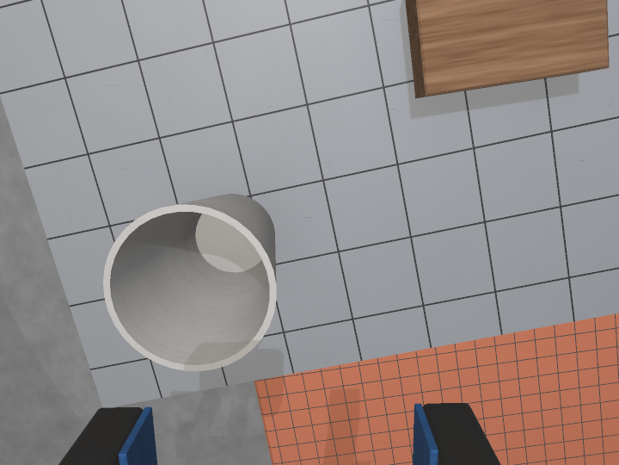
How much lateral travel brings the tool tip in line with the block seen at x=503, y=41?
4.2 inches right

Sighting down the gripper, is the cup seen at x=194, y=282 within 1 inch of that line? (Y/N)
N

The spot at x=310, y=344 closer than 3 inches to the fingertips? (Y/N)
N

Which way to the spot at x=378, y=140 from the tool tip, left or right?
right

How far apart sideways are the gripper tips and the spot at x=613, y=200, and in what direction?
7.5 inches right

In the approach direction, what's the distance between the fingertips and the cup seen at x=194, y=282?
~6.3 inches

Going 10 inches along the direction the fingers point: short of the block seen at x=503, y=41 still? (Y/N)
N

Distance from the jaw tips to the spot at x=378, y=140 along the approach axis?
~7.6 inches

